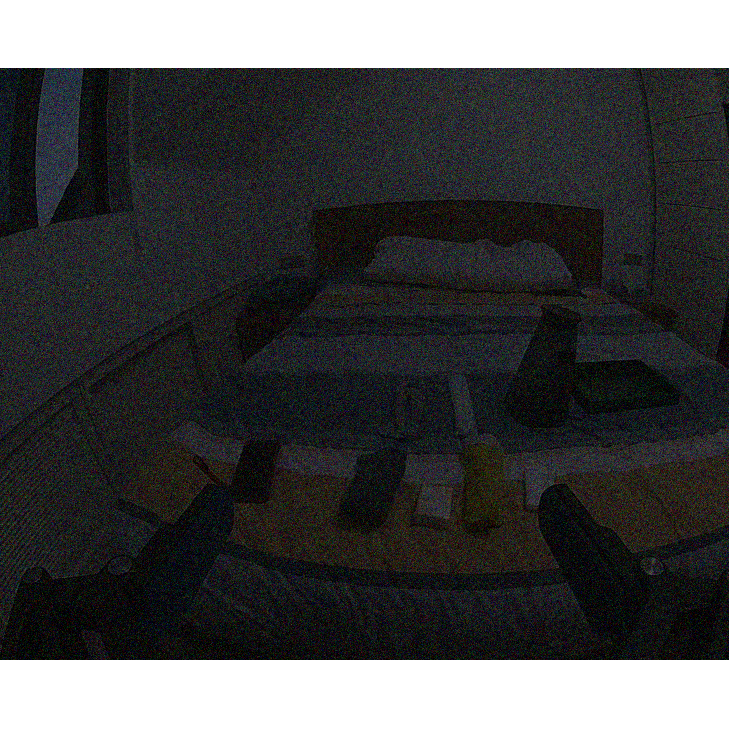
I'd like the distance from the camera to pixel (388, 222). approximately 2.0m
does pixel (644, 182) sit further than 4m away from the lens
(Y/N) N
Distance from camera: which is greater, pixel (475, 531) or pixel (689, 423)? pixel (689, 423)
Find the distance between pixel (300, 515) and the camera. approximately 0.5m
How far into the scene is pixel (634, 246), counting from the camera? approximately 1.8m
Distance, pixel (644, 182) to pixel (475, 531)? approximately 2.6m
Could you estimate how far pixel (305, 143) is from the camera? approximately 1.9m
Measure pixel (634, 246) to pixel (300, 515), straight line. approximately 2.5m
